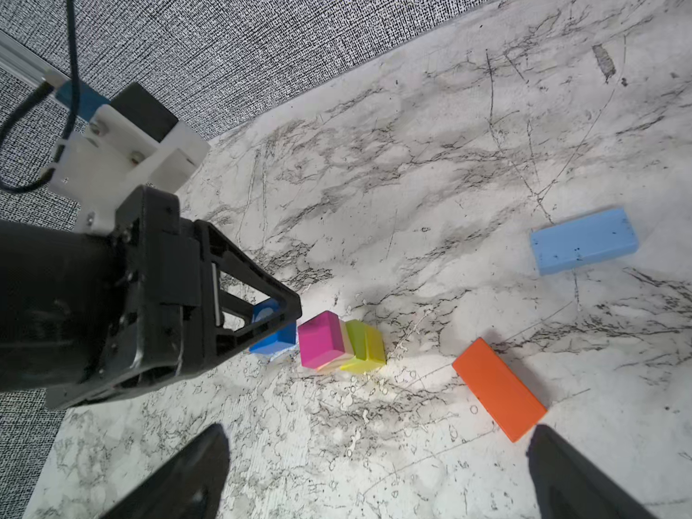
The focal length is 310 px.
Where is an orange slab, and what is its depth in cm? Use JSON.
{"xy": [514, 407], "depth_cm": 20.1}
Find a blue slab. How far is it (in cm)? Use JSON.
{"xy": [597, 237], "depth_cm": 21.2}
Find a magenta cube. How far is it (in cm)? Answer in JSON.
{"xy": [323, 345], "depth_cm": 22.0}
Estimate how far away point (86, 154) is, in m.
0.14
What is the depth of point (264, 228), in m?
0.44
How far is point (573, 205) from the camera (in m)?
0.24
